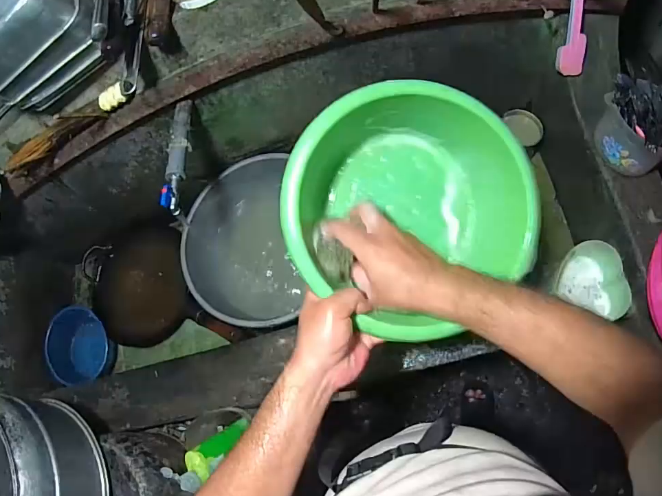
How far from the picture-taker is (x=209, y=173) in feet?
3.102

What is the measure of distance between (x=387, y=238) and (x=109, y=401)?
0.766m

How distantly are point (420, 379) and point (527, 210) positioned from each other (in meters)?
1.099

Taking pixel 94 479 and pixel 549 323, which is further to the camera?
pixel 94 479

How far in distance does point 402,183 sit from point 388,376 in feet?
3.416

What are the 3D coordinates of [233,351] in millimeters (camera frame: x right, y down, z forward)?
(-196, 200, 808)

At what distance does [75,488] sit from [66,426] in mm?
128

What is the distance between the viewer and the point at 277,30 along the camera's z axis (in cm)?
61.7

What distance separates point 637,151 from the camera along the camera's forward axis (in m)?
0.568

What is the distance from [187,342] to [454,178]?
32.73 inches

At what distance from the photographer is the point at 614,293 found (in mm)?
620

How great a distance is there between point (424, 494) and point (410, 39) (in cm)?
71.3

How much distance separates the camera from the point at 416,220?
0.525m

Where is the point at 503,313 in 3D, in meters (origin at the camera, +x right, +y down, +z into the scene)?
(0.152, 0.055, 0.350)

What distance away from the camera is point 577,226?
860 mm

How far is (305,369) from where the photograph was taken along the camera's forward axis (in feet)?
1.277

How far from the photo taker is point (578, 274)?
0.664 metres

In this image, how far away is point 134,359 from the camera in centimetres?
106.5

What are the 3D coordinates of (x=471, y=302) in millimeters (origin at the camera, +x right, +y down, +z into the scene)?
(129, 48, 369)
